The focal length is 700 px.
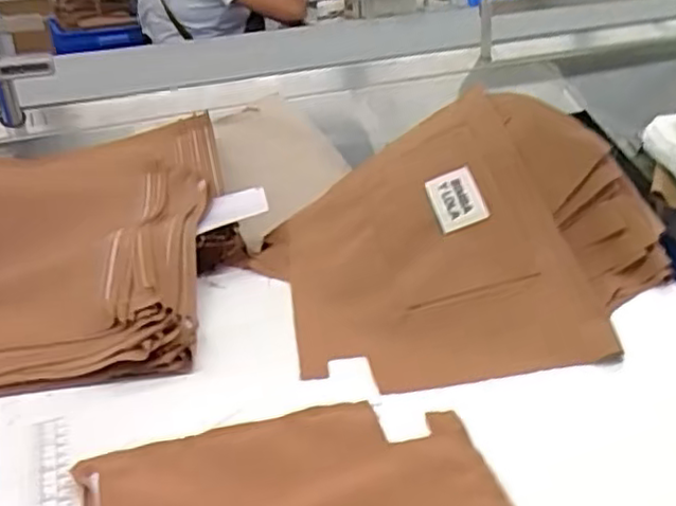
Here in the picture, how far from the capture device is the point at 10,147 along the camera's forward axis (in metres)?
0.887

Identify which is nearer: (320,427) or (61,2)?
(320,427)

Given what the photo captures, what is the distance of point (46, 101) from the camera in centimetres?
91.0

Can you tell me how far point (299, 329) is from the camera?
58.0 cm

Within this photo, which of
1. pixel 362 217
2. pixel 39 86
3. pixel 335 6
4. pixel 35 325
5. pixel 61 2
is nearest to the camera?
pixel 35 325

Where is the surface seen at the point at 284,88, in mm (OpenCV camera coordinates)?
(-78, -239, 1024)

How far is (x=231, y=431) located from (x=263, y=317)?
134mm

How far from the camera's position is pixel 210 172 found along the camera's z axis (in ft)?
2.964

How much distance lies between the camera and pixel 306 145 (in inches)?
38.17

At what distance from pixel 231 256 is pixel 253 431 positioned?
0.227 meters

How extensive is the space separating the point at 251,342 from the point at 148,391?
0.086 meters

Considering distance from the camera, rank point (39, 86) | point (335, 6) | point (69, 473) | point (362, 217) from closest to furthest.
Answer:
point (69, 473) → point (362, 217) → point (39, 86) → point (335, 6)

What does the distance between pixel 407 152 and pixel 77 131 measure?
48.9cm

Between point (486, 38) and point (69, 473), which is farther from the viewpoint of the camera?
point (486, 38)

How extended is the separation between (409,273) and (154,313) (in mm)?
205

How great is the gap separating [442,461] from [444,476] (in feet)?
0.043

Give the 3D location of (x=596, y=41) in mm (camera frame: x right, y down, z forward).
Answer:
(446, -365, 1215)

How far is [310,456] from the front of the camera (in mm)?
430

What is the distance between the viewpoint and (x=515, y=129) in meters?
0.645

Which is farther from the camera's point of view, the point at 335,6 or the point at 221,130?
the point at 335,6

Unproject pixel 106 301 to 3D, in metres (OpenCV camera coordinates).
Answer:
(-0.183, 0.038, 0.557)

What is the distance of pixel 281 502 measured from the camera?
1.308 feet

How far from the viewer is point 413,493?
0.399 meters
